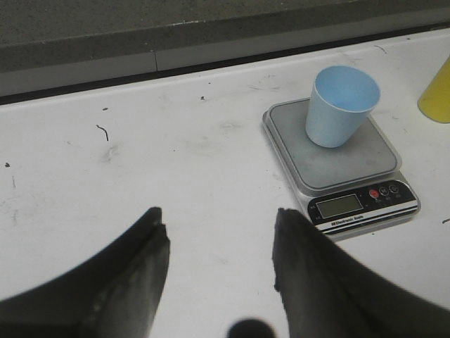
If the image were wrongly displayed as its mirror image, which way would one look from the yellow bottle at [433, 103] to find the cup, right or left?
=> Right
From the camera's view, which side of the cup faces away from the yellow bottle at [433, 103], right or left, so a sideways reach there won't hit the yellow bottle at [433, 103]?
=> Left
